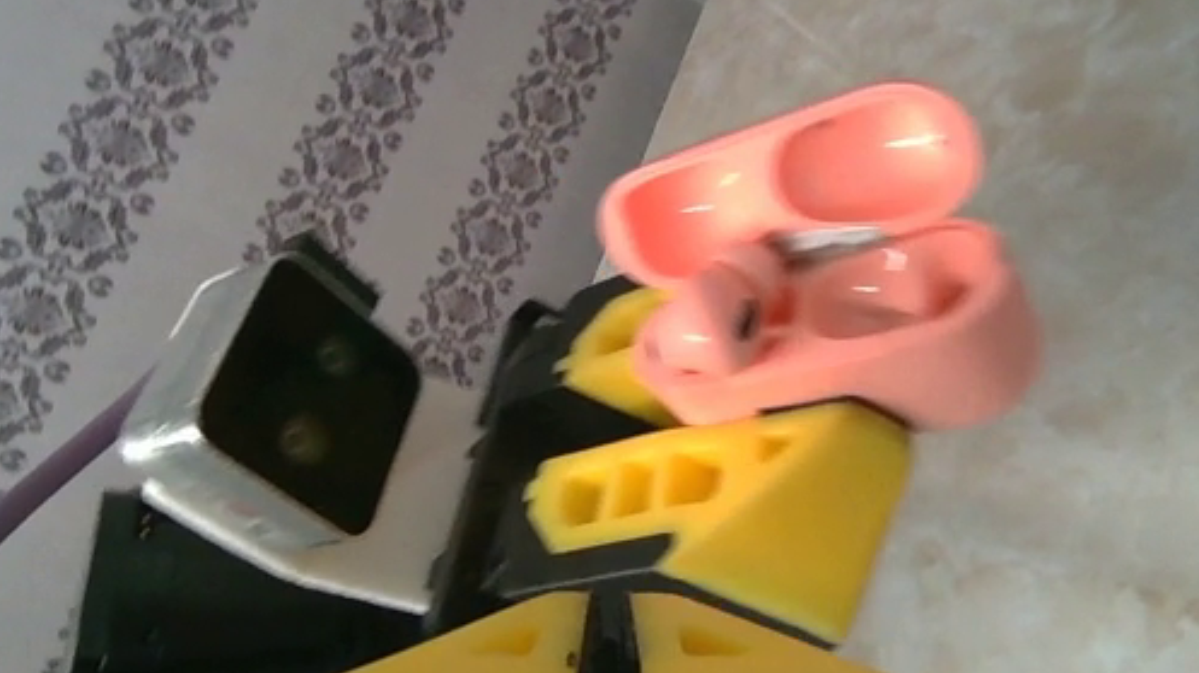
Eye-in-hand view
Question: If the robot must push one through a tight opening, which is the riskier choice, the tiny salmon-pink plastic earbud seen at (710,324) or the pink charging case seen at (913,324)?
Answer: The pink charging case

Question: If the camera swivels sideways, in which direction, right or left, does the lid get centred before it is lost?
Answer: Right

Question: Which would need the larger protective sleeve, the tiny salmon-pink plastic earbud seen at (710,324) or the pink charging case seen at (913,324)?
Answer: The pink charging case

